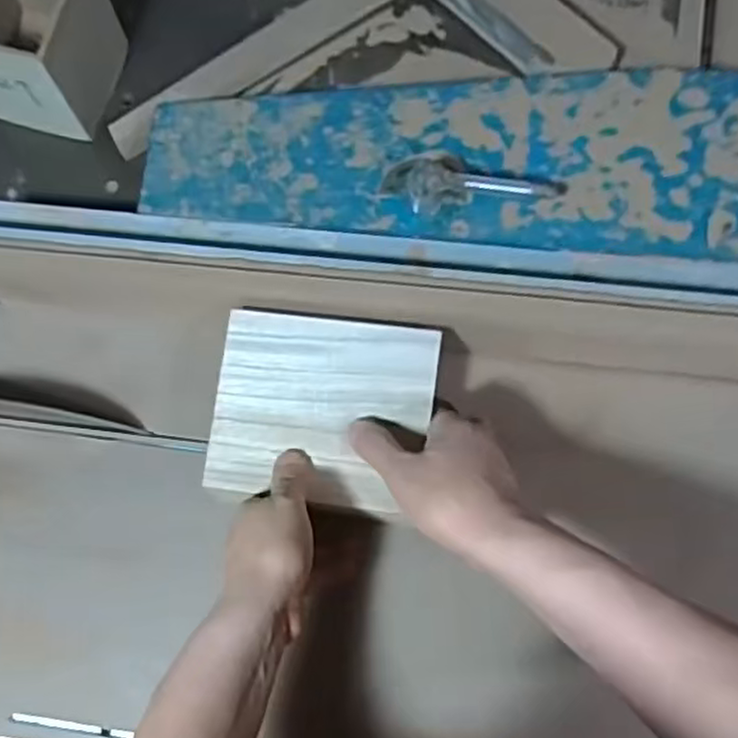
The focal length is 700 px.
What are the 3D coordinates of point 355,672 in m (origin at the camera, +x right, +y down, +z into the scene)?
(-0.010, 0.242, 0.525)

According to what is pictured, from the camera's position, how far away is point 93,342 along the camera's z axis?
57.5 cm

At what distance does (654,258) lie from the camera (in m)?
0.575

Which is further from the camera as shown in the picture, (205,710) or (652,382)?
(652,382)

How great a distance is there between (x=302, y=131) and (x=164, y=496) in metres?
0.319

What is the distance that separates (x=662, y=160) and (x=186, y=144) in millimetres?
375

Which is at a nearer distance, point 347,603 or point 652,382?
point 347,603

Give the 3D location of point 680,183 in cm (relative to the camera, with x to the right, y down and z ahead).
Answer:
(23.3, -13.2, 59.0)

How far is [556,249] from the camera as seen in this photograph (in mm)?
582

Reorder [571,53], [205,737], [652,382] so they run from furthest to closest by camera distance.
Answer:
[571,53] > [652,382] > [205,737]

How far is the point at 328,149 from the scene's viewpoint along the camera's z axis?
0.611 metres

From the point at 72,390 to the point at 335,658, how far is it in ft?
1.031

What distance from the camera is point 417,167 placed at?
564 mm

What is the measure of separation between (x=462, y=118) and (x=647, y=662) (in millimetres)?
438

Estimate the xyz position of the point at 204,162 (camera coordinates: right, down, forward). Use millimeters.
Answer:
(-137, -162, 610)

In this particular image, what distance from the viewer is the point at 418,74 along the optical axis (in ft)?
2.257

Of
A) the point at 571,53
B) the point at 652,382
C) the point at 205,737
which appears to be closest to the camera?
the point at 205,737

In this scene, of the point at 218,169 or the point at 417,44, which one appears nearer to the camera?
the point at 218,169

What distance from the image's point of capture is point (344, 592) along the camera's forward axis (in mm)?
533

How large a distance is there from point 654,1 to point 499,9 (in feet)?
0.458

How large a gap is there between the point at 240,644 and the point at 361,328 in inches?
10.04

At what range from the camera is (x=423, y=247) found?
22.98 inches

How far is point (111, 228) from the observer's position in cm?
58.4
